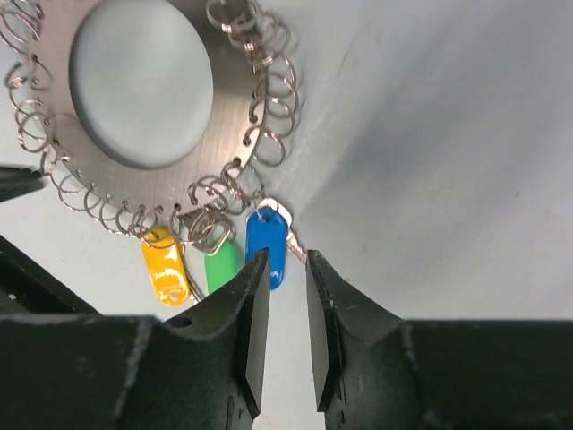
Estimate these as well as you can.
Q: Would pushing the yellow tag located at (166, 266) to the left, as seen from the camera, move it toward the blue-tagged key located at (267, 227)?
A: no
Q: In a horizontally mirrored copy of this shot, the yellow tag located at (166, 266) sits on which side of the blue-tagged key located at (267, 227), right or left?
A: right
